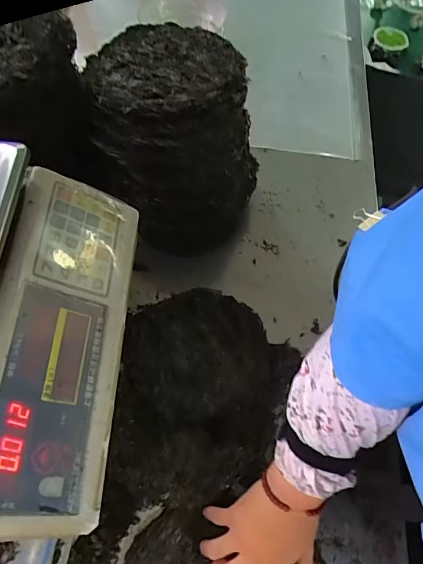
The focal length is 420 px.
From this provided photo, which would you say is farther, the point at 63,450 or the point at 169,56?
the point at 169,56

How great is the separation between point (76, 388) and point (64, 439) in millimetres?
44

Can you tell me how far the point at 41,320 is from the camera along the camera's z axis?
377 mm

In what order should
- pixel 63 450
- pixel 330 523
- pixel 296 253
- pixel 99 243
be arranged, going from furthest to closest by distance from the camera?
1. pixel 296 253
2. pixel 330 523
3. pixel 99 243
4. pixel 63 450

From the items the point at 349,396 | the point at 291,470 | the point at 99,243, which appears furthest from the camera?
the point at 99,243

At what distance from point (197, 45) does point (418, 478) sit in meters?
0.55

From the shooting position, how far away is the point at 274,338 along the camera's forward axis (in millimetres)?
621

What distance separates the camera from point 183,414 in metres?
0.53

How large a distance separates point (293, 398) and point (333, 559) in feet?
0.93

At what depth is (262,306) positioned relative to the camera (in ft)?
2.12

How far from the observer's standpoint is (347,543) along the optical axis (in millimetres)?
516

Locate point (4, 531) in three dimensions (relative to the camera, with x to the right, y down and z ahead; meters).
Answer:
(-0.152, 0.183, 0.308)

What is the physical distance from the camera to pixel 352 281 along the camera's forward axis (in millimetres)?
337

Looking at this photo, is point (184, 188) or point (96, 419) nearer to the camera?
point (96, 419)

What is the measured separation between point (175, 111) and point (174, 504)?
0.45 metres

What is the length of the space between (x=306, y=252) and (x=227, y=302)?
173 millimetres

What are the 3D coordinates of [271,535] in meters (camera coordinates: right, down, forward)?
(0.059, 0.252, 0.415)

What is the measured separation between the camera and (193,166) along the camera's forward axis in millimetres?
541

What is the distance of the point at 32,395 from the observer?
0.35 m

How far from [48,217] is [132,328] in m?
0.21

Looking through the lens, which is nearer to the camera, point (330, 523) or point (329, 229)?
point (330, 523)

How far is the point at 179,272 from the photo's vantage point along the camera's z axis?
686 millimetres

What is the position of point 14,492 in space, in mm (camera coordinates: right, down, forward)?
(-151, 161, 320)
